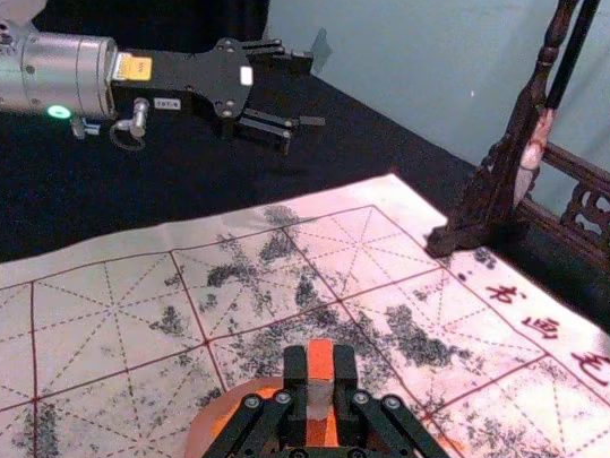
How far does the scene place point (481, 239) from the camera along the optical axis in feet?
1.241

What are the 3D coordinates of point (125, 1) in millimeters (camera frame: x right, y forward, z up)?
(-342, 823, 433)

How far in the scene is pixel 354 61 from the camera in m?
0.669

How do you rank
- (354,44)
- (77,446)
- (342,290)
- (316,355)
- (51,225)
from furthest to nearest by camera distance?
(354,44), (51,225), (342,290), (77,446), (316,355)

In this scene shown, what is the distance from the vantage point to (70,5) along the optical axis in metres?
0.787

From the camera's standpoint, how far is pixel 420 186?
1.543 ft

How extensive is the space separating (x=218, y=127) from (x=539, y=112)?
221 millimetres

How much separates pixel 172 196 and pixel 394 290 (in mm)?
225

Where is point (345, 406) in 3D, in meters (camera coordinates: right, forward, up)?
(0.013, 0.140, -0.055)

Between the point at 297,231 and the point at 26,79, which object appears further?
the point at 297,231

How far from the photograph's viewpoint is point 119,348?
277mm

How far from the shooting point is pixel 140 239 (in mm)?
366

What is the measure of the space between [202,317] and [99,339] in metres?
0.065

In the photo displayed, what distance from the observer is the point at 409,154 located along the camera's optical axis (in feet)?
1.750

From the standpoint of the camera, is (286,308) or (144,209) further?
(144,209)

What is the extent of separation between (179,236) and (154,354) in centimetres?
12.1

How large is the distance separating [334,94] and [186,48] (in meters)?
0.419

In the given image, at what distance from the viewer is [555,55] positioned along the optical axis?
0.293 m

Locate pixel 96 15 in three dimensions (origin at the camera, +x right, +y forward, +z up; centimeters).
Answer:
(-39.3, 81.6, 40.4)

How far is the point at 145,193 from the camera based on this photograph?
0.423 meters

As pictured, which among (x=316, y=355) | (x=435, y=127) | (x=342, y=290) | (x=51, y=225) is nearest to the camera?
(x=316, y=355)

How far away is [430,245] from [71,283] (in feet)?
0.913
